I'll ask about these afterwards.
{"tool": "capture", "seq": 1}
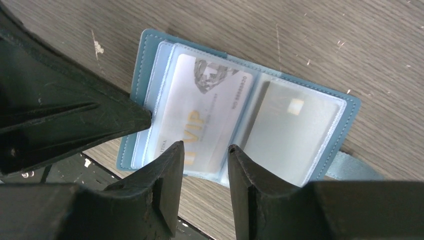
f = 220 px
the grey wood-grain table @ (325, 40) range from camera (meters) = 0.146
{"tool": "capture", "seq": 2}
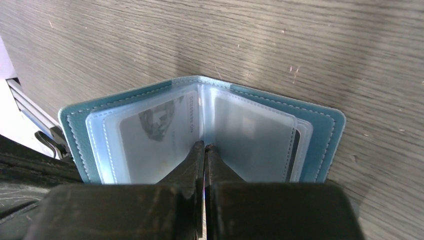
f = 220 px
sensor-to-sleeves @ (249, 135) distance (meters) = 0.120
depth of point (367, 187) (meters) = 0.098
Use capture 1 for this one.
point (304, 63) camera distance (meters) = 0.152
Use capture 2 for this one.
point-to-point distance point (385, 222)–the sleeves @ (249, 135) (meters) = 0.074
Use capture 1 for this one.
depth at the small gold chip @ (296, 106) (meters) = 0.156
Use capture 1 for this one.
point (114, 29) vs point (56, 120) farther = point (114, 29)
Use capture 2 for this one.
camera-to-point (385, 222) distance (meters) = 0.100
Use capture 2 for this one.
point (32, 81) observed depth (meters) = 0.352
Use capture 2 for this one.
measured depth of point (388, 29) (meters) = 0.074
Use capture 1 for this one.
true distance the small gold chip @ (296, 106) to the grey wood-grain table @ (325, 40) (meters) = 0.048
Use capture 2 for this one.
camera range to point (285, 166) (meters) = 0.111
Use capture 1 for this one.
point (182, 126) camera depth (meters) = 0.154
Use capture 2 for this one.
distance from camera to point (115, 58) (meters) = 0.181
